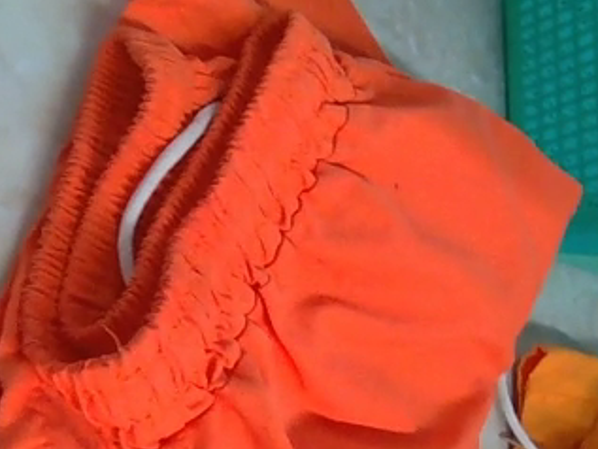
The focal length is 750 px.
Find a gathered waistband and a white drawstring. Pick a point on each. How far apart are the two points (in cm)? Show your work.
Gathered waistband: at (204, 234), depth ≈ 24.6 cm
White drawstring: at (134, 212), depth ≈ 24.3 cm
Difference across the image ≈ 2.4 cm
Depth difference = 24.6 - 24.3 = 0.3 cm
Distance = √(difference across the image² + depth difference²) = √(2.4² + 0.3²) = 2.4 cm
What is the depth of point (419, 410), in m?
0.332
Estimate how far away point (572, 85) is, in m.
0.468
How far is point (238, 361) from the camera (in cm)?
24.8
